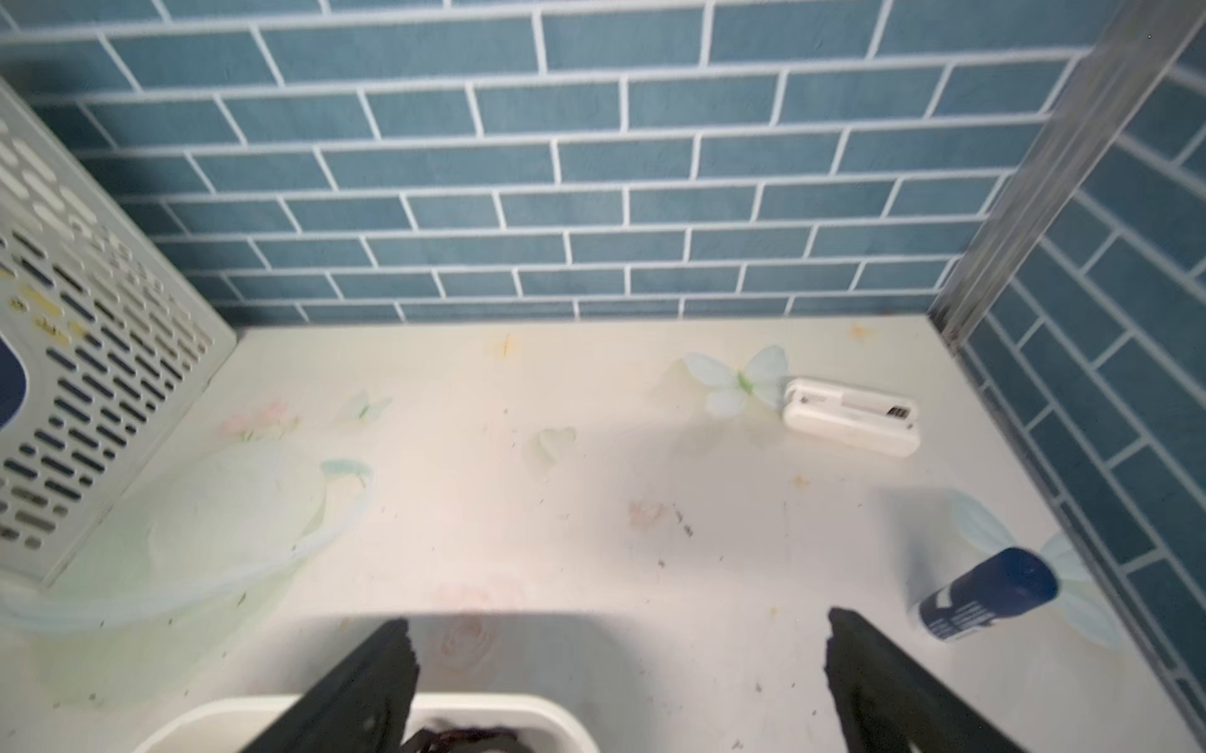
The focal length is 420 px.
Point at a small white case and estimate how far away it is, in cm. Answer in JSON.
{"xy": [869, 419], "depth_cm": 34.5}
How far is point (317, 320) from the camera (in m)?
0.54
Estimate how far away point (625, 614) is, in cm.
29.4
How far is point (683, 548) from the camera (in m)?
0.32
